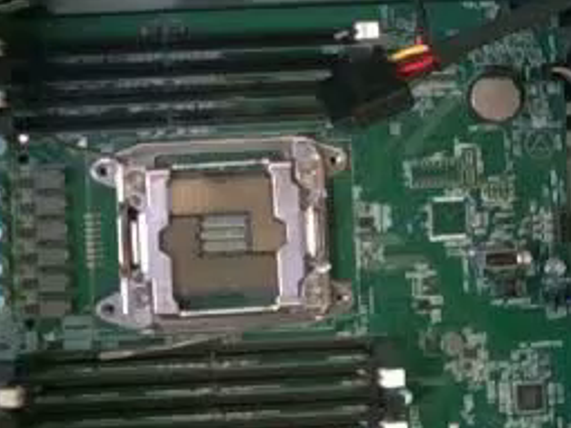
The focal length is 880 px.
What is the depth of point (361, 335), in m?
0.359
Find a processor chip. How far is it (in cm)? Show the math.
Position in the image: (225, 247)
Opposite edges: (119, 238), (327, 231)
Apparent span = √((327 - 119)² + (238 - 231)²) = 208 px
Physical span ≈ 8.4 cm
Distance from the camera = focal length · physical span / apparent span = 880 · 8.4 / 208 = 35.5 cm
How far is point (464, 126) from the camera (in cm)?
36.3
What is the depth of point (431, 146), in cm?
36.3
